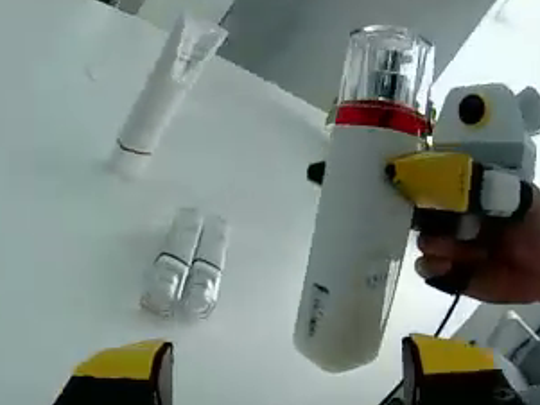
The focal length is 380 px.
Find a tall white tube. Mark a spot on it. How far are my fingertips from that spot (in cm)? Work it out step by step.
Where the fingertips would meet: pixel (274, 315), depth ≈ 12.4 cm
Tall white tube: pixel (384, 88), depth ≈ 16.5 cm
Forward = object depth - fingertip depth = 16.5 - 12.4 = 4.1 cm
Right of the fingertips ≈ 4.9 cm
Down from the fingertips ≈ -8.7 cm
Total distance = sqrt(forward^2 + right^2 + down^2) = sqrt(4.1^2 + 4.9^2 + (-8.7)^2) = 10.8 cm
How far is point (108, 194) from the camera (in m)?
0.348
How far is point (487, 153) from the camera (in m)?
0.235
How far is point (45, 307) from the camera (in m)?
0.205
